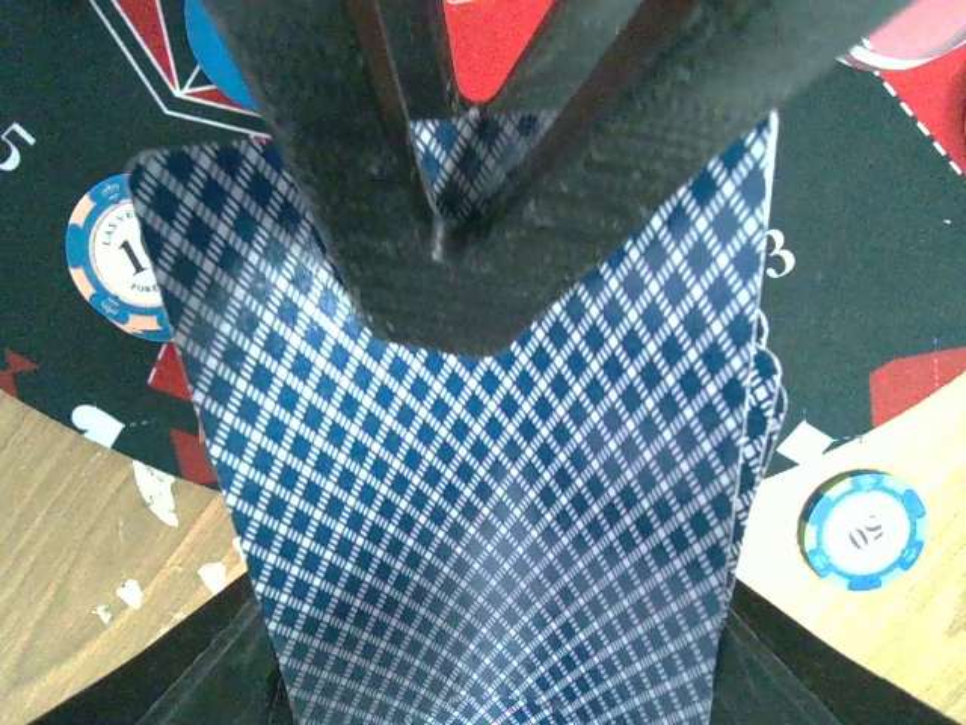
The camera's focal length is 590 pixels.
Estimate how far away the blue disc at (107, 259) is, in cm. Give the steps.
True size: about 3.7 cm
Opposite edges: (88, 193), (130, 333)
Size in the image = sqrt((130 - 88)^2 + (333 - 193)^2) = 146 px
Depth = focal length * true size / size in the image = 590 * 3.7 / 146 = 15.0 cm
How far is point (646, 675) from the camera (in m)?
0.070
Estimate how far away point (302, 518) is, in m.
0.064
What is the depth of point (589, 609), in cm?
6.8
